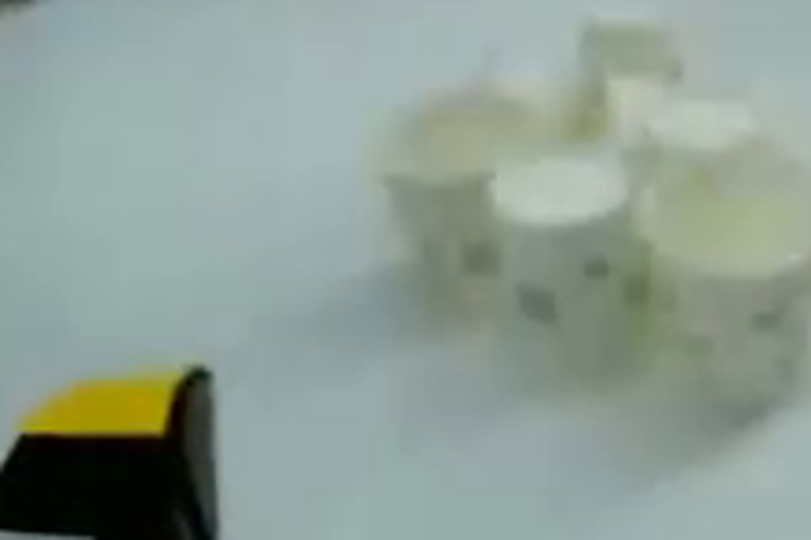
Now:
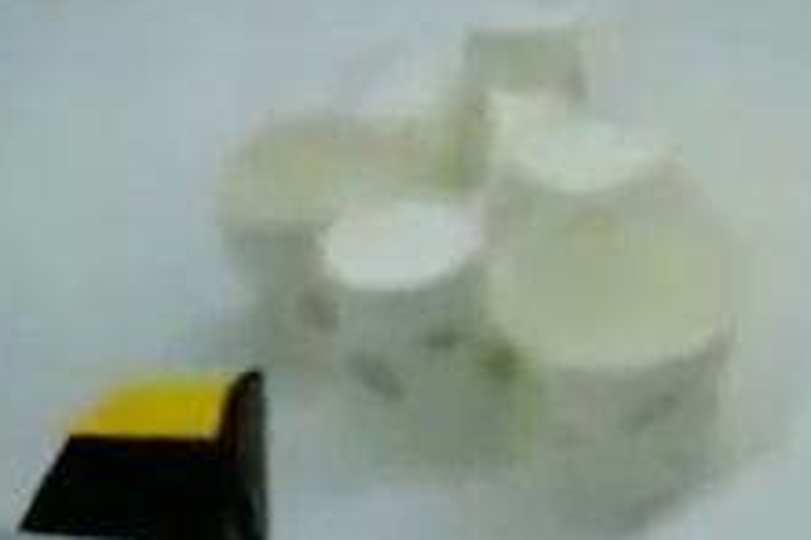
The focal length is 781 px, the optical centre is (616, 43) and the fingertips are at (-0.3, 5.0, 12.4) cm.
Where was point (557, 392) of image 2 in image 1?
[687, 307]
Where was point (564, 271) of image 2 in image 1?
[694, 208]
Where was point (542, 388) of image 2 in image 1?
[673, 306]
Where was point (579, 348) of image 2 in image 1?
[718, 261]
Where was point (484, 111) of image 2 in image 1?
[604, 88]
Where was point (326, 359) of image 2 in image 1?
[480, 298]
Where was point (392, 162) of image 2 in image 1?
[537, 128]
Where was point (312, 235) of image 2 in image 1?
[482, 184]
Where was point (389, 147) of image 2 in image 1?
[532, 117]
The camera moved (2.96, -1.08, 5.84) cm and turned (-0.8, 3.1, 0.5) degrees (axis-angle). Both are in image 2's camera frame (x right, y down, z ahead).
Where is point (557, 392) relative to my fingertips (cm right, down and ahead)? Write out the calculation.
In image 1: (687, 307)
Lens distortion: too large to triangulate
Depth ≈ 19.4 cm
Right of the camera ≈ -1.6 cm
Down from the camera ≈ 9.3 cm
From the fingertips = (right, down, depth) − fingertips = (-1.6, 9.3, 19.4) − (-0.3, 5.0, 12.4) = (-1.3, 4.3, 7.0) cm
Between the fingers? no
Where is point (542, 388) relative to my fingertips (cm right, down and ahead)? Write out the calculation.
In image 1: (673, 306)
Lens distortion: too large to triangulate
Depth ≈ 19.8 cm
Right of the camera ≈ -2.0 cm
Down from the camera ≈ 9.4 cm
From the fingertips = (right, down, depth) − fingertips = (-2.0, 9.4, 19.8) − (-0.3, 5.0, 12.4) = (-1.7, 4.4, 7.4) cm
Between the fingers? no
